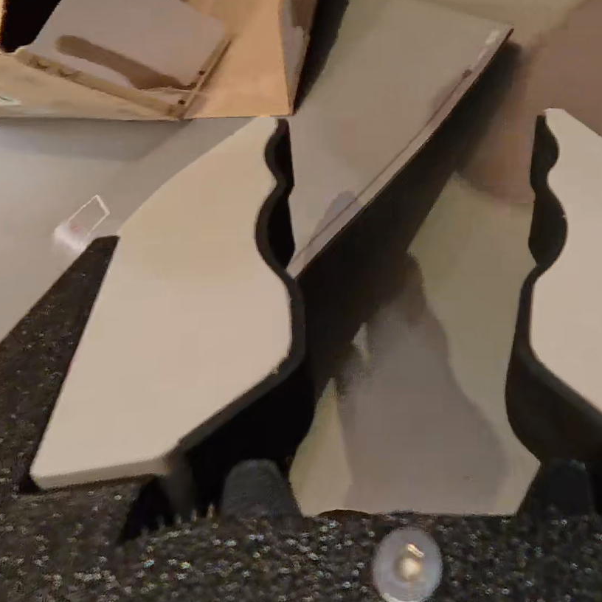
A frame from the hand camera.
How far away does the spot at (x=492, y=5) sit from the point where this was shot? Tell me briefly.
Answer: It's roughly 0.173 m from the lens.
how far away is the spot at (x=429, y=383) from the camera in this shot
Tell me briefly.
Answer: Its depth is about 0.184 m.
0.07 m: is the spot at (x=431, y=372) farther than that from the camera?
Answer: Yes
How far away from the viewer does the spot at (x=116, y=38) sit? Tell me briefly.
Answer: 0.222 m or so.
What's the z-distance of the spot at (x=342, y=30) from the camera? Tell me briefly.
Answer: The depth is 0.212 m.
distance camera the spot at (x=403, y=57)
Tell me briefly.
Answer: 0.191 m or so.
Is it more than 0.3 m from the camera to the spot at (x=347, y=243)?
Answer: No
